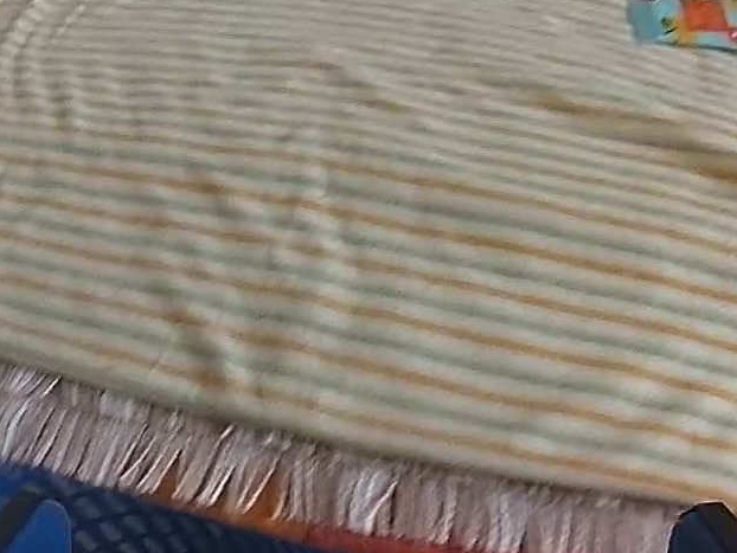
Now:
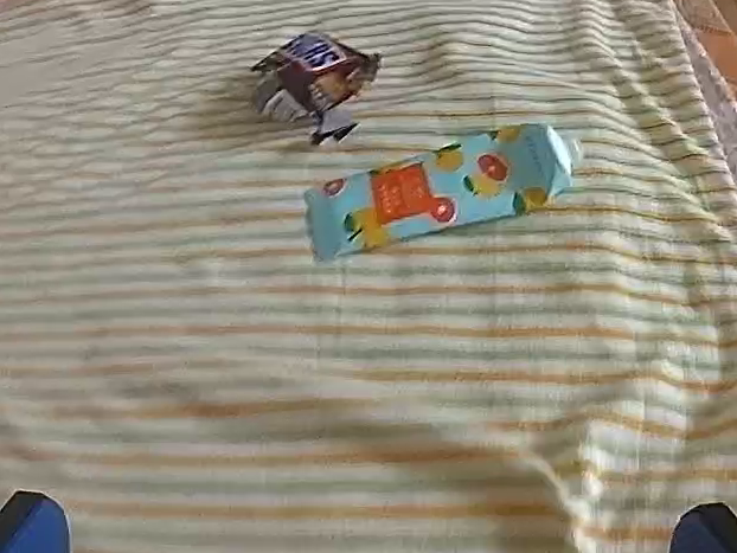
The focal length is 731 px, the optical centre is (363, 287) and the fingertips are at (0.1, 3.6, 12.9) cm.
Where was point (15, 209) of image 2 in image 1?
out of view
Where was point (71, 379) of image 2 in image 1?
[425, 63]
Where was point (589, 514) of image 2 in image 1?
out of view
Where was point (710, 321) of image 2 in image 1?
out of view
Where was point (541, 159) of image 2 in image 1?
out of view
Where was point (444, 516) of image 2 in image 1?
out of view
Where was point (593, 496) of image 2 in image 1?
out of view
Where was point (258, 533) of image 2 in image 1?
[610, 197]
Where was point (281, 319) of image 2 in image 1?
[612, 67]
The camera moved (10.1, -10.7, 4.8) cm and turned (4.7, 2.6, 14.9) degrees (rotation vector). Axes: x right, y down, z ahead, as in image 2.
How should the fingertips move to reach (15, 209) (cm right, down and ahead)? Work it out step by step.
Match in image 1: out of view, so can't triangulate
Depth by eye ≈ 32.1 cm
Right of the camera ≈ -16.7 cm
Down from the camera ≈ -3.8 cm
Offset = (right, down, depth) - fingertips = (-16.7, -3.8, 32.1) - (0.1, 3.6, 12.9) = (-16.8, -7.4, 19.2) cm
Between the fingers? no
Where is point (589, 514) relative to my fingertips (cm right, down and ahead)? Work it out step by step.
Match in image 1: out of view, so can't triangulate
Depth by eye ≈ 19.5 cm
Right of the camera ≈ 6.5 cm
Down from the camera ≈ 6.5 cm
Offset = (right, down, depth) - fingertips = (6.5, 6.5, 19.5) - (0.1, 3.6, 12.9) = (6.4, 2.9, 6.6) cm
Between the fingers? no
